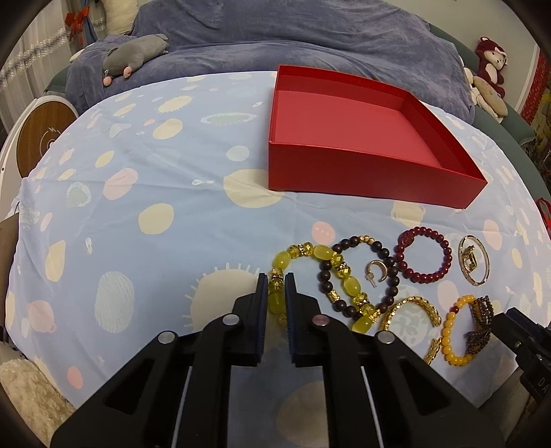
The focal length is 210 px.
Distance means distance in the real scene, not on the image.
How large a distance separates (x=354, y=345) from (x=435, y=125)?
0.328 metres

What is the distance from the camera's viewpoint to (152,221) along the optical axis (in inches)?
6.19

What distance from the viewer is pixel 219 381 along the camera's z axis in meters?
0.047

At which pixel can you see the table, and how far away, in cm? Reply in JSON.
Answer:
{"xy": [145, 193], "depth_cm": 17.4}

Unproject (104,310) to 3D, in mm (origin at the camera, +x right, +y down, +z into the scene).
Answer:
(-130, 66, 111)

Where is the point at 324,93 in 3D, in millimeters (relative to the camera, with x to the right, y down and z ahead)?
(84, -223, 308)

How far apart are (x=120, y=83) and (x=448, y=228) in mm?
1220

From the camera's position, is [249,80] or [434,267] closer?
[434,267]

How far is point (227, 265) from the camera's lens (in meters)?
0.141

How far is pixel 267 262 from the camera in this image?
0.473 feet

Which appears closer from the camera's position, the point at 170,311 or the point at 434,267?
the point at 170,311

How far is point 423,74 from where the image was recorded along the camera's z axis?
2.459 feet

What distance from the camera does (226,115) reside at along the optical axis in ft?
0.839

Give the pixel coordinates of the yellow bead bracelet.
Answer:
[351,286]

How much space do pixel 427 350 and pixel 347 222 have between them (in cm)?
12.6

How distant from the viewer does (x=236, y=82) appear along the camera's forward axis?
33.8cm

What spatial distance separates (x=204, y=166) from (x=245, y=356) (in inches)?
6.98

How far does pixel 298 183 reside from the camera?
0.172 metres

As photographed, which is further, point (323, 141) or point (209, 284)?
point (323, 141)
